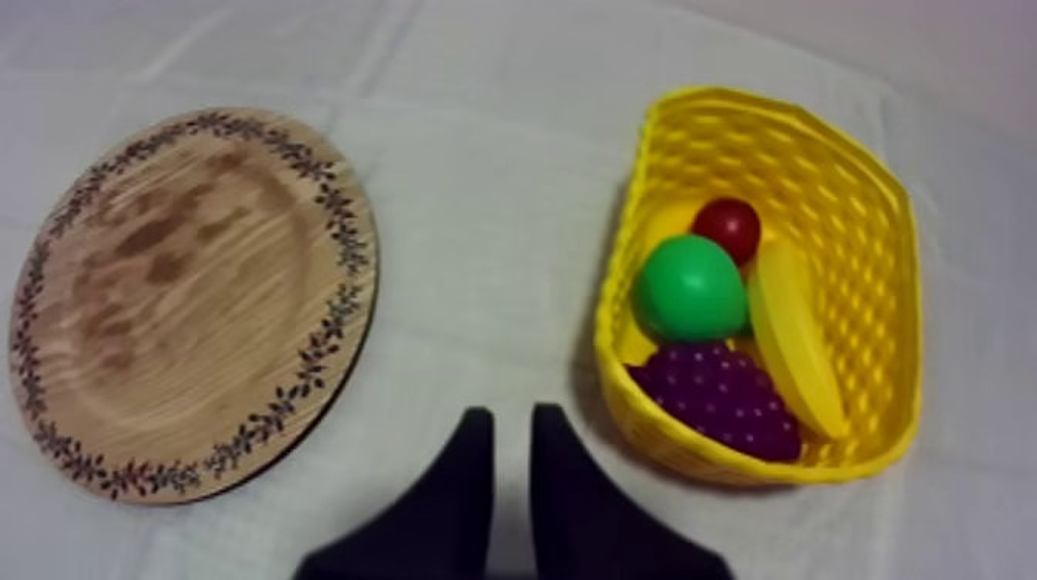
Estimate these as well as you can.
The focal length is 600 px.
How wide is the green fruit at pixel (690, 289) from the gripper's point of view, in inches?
2.5 in.
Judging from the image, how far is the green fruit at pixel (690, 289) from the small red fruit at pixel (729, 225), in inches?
2.4 in.
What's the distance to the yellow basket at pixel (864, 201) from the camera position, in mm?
335 mm.
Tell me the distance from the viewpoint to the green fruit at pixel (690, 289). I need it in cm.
32.5 cm.
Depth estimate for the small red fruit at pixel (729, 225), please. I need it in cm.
35.8 cm.
